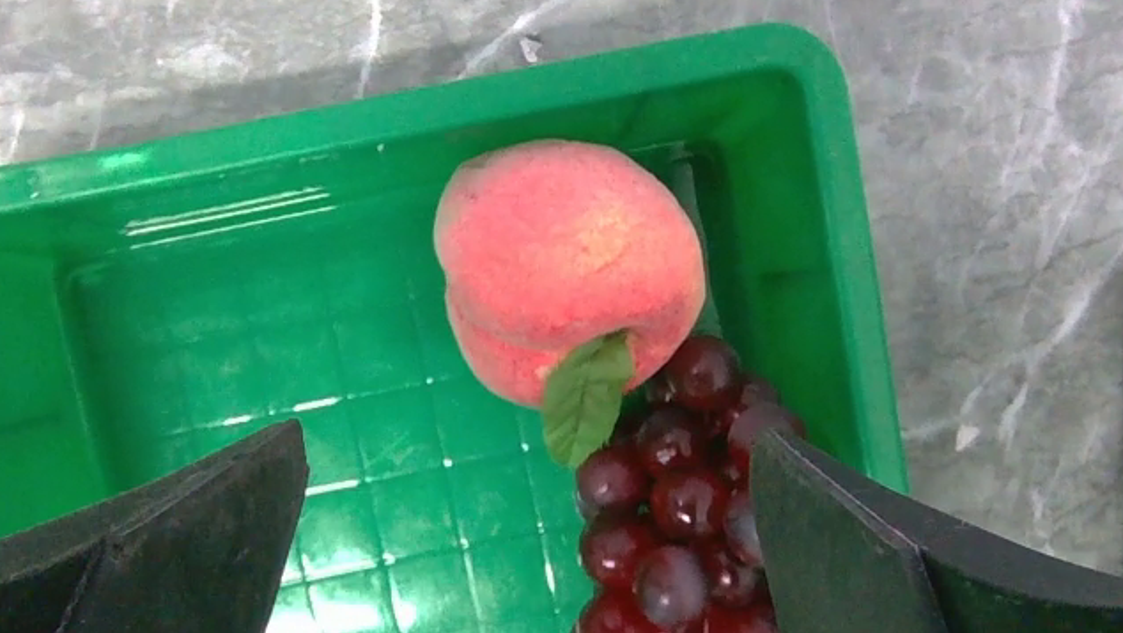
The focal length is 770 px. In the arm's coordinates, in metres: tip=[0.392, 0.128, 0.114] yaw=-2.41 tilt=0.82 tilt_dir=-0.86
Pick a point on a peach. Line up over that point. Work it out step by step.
Peach: at (567, 243)
Spot straight below the gripper: (532, 409)
Offset right in the picture ~ 0.008 m
Offset up in the picture ~ 0.041 m
Picture right, in the arm's axes = (cos(yaw), sin(yaw)) = (cos(-2.41), sin(-2.41)) = (-0.744, -0.668)
Picture up, in the arm's axes = (-sin(yaw), cos(yaw)) = (0.668, -0.744)
Move = offset right * picture right + offset up * picture up = 0.008 * (-0.744, -0.668) + 0.041 * (0.668, -0.744) = (0.021, -0.036) m
New position = tip + move = (0.392, 0.128) + (0.021, -0.036) = (0.413, 0.092) m
Distance to move = sqrt(0.021**2 + (-0.036)**2) = 0.042 m
Lined up before moving (within 0.02 m)? 0.042 >= 0.02, so no
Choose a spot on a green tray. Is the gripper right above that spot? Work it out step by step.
Green tray: at (119, 304)
Spot straight below the gripper: (532, 409)
Offset right in the picture ~ -0.131 m
Offset up in the picture ~ 0.028 m
Picture right, in the arm's axes = (cos(yaw), sin(yaw)) = (cos(-2.41), sin(-2.41)) = (-0.744, -0.668)
Picture up, in the arm's axes = (-sin(yaw), cos(yaw)) = (0.668, -0.744)
Move = offset right * picture right + offset up * picture up = -0.131 * (-0.744, -0.668) + 0.028 * (0.668, -0.744) = (0.116, 0.067) m
New position = tip + move = (0.392, 0.128) + (0.116, 0.067) = (0.508, 0.195) m
Distance to move = sqrt(0.116**2 + 0.067**2) = 0.134 m
Lined up (within 0.02 m)? 0.134 >= 0.02, so no
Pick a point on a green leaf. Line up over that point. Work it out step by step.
Green leaf: at (588, 380)
Spot straight below the gripper: (532, 409)
Offset right in the picture ~ 0.014 m
Offset up in the picture ~ 0.008 m
Picture right, in the arm's axes = (cos(yaw), sin(yaw)) = (cos(-2.41), sin(-2.41)) = (-0.744, -0.668)
Picture up, in the arm's axes = (-sin(yaw), cos(yaw)) = (0.668, -0.744)
Move = offset right * picture right + offset up * picture up = 0.014 * (-0.744, -0.668) + 0.008 * (0.668, -0.744) = (-0.005, -0.015) m
New position = tip + move = (0.392, 0.128) + (-0.005, -0.015) = (0.387, 0.113) m
Distance to move = sqrt((-0.005)**2 + (-0.015)**2) = 0.016 m
Lined up before moving (within 0.02 m)? 0.016 < 0.02, so yes
